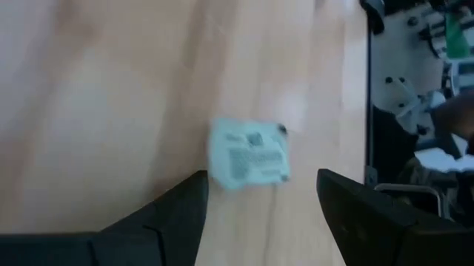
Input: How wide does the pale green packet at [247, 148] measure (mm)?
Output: 31
